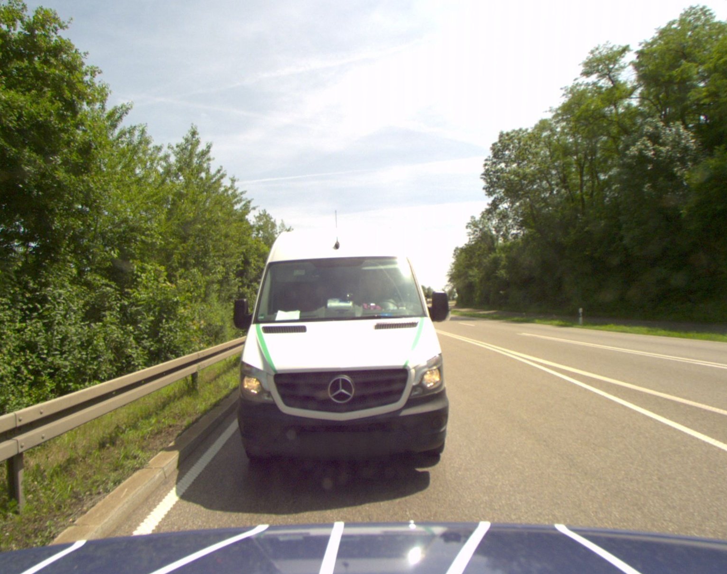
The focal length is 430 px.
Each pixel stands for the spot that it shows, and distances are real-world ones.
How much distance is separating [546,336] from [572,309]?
78.9 feet

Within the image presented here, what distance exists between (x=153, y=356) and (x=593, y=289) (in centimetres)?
3674

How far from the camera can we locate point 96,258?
9.08 m

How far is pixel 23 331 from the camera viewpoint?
6.40 metres

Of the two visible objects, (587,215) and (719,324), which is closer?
(719,324)

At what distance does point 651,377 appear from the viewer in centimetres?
872

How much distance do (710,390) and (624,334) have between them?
11.9 metres

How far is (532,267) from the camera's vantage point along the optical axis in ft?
172

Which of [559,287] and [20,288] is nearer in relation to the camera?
[20,288]

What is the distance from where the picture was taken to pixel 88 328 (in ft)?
29.1

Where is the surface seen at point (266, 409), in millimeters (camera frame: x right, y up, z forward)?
(-794, -995, 3389)

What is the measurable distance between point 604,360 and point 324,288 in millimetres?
8739

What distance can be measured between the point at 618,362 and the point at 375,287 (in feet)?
26.9

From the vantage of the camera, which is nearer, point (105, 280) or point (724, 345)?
point (105, 280)

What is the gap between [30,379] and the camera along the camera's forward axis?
20.0ft

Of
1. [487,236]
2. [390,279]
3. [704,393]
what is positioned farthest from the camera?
[487,236]

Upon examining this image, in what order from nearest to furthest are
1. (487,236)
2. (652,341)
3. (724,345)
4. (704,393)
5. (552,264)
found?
(704,393)
(724,345)
(652,341)
(552,264)
(487,236)

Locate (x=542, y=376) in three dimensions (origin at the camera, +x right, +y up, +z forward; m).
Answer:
(3.69, -1.88, 9.12)

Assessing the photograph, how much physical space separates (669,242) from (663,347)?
64.2 ft

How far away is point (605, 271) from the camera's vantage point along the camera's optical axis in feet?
116

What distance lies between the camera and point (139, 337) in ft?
31.1

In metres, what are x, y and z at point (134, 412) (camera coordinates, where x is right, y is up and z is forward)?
(-2.60, -1.42, 4.66)

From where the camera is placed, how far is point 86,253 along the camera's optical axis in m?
9.98
